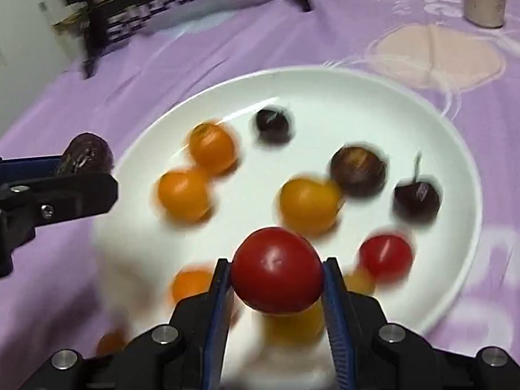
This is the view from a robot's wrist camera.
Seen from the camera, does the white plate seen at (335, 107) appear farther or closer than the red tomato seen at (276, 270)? farther
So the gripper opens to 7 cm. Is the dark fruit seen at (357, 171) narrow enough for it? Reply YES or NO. YES
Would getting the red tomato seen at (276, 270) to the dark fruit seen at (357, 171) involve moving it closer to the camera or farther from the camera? farther
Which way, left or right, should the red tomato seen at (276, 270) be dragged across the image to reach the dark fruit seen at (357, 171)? right
